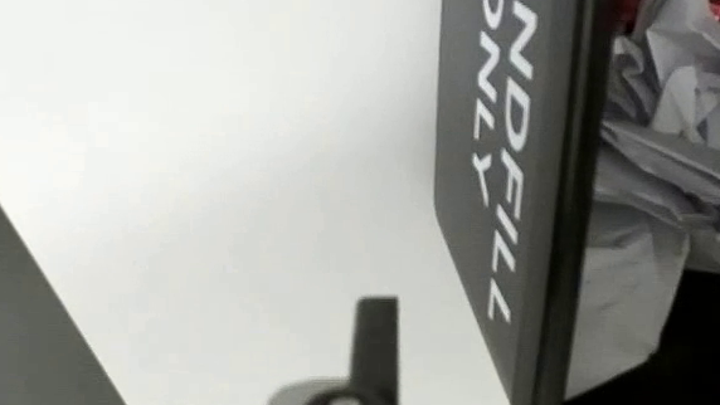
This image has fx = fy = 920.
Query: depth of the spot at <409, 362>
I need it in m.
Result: 0.375 metres
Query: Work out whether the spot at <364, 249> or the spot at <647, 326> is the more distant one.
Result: the spot at <364, 249>
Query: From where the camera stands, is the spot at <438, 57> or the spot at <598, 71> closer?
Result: the spot at <598, 71>
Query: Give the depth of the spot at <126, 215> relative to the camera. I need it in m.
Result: 0.331 metres
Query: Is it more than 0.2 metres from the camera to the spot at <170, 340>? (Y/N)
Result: Y
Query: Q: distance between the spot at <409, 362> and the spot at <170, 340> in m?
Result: 0.096 metres
